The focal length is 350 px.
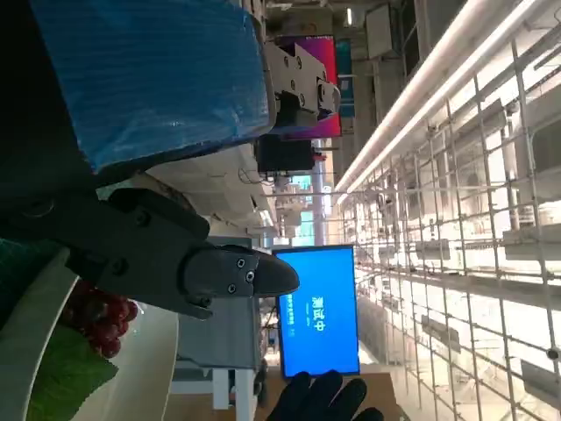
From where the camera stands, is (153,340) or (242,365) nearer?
(153,340)

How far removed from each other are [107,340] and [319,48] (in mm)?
1835

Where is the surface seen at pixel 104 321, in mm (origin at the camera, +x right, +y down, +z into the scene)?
(-144, 90, 281)

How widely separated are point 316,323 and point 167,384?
1.05 metres

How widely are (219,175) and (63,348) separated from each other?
2267mm

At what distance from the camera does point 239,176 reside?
249.1 centimetres

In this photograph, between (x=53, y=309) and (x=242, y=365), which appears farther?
(x=242, y=365)

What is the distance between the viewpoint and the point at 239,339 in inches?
44.71

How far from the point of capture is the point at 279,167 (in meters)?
2.24

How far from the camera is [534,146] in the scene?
9.969 ft

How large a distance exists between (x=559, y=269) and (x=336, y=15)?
4.41 meters

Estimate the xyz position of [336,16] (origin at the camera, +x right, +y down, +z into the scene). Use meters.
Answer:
(0.857, -2.963, 5.147)

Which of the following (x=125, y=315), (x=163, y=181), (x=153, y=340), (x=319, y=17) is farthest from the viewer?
(x=319, y=17)

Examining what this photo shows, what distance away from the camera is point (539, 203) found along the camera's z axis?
2991mm

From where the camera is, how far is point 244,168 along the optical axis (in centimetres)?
227.1

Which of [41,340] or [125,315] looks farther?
[125,315]

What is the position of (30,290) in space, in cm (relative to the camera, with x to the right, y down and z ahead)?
(-18.4, 5.8, 25.1)

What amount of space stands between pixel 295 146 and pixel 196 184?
95.4 centimetres

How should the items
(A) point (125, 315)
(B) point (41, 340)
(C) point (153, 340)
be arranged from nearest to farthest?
(B) point (41, 340), (A) point (125, 315), (C) point (153, 340)

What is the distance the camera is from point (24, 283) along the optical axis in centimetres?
25.6

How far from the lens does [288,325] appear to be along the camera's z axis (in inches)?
54.15

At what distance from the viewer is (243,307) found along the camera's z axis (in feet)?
3.75

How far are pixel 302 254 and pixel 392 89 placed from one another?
4618 millimetres
